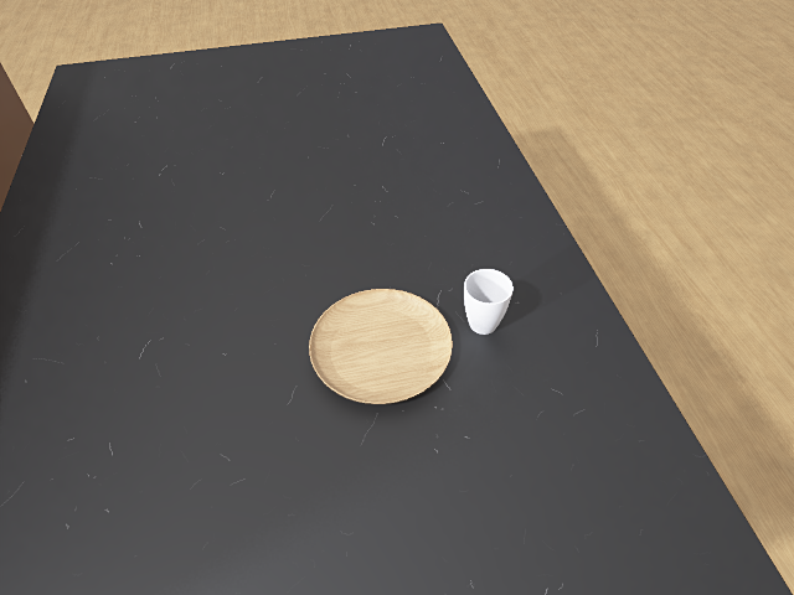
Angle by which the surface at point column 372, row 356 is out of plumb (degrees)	90 degrees
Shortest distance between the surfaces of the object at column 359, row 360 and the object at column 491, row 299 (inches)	0.8 inches
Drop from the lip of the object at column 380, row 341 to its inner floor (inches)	0.5 inches
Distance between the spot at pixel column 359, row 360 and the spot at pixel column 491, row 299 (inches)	5.8 inches
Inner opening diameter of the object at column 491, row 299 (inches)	1.7 inches
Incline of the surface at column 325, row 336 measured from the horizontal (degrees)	23 degrees
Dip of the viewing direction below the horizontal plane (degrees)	48 degrees
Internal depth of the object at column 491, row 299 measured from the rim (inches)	2.1 inches
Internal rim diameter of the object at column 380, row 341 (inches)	5.3 inches
